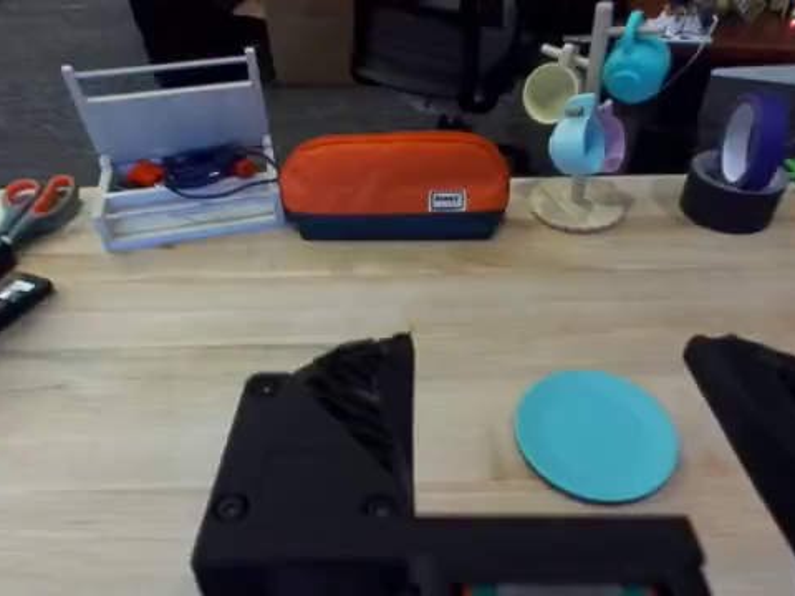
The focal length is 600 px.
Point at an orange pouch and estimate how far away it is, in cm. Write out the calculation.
Location: (393, 179)
Opposite edges: (280, 184), (509, 184)
Apparent span = 509 - 280 = 229 px
Actual span: about 23.2 cm
Depth = focal length * actual span / apparent span = 600 * 23.2 / 229 = 60.8 cm
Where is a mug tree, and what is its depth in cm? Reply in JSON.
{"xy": [595, 75], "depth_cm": 56.4}
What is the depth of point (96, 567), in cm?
37.9
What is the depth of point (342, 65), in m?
3.120
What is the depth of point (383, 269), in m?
0.595
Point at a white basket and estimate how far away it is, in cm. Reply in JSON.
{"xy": [173, 149], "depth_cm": 68.3}
